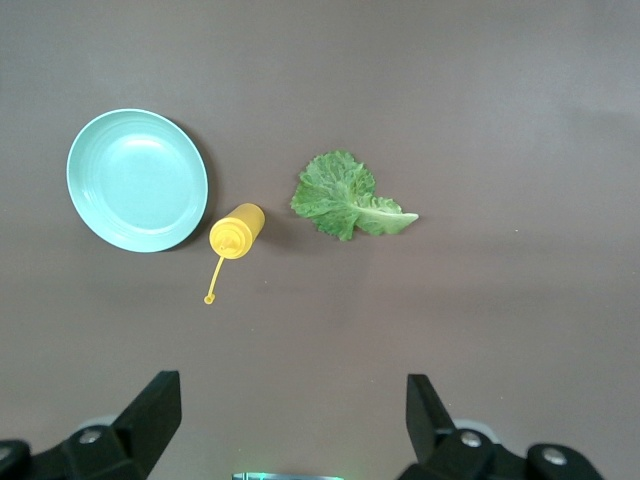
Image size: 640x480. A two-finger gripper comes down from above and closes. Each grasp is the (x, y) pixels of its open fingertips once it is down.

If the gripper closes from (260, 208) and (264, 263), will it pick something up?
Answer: No

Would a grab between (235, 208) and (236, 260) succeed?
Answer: Yes

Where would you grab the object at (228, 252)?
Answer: [[213, 213], [255, 256]]

